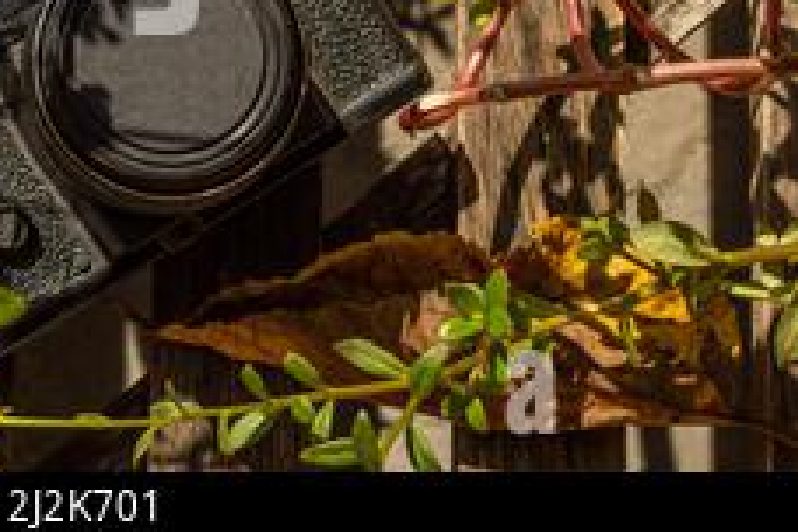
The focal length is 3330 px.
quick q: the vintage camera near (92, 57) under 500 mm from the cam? No.
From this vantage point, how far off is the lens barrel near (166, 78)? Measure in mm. 617 mm.
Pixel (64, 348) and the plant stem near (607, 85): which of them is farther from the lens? Pixel (64, 348).
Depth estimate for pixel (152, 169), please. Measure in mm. 612 mm.
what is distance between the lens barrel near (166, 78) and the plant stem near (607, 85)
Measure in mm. 81 mm.
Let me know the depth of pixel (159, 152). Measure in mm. 614 mm.
